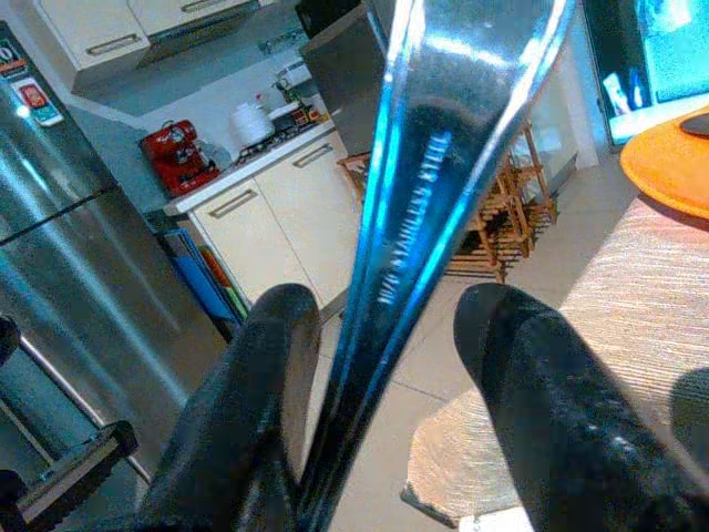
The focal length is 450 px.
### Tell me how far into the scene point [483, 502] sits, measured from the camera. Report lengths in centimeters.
23.6 cm

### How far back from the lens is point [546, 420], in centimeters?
6.6 cm

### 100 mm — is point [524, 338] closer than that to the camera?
yep

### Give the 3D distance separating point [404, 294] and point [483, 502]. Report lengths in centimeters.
21.6 cm

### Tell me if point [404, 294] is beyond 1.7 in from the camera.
yep

